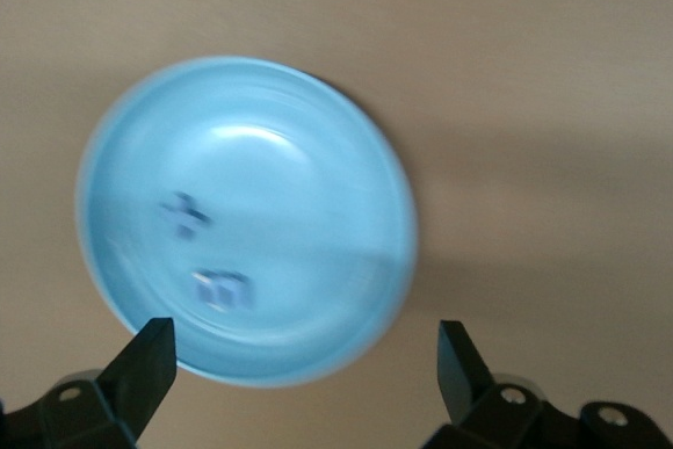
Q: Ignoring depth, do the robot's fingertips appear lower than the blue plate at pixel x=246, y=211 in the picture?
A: Yes.
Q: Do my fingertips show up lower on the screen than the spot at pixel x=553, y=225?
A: Yes.
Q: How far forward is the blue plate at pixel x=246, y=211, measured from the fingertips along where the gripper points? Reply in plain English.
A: Counting only the direction the gripper points, the blue plate is ahead of the jaw tips by 119 millimetres.
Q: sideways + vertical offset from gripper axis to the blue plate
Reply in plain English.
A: The horizontal and vertical correction to target the blue plate is 45 millimetres to the left and 29 millimetres up.
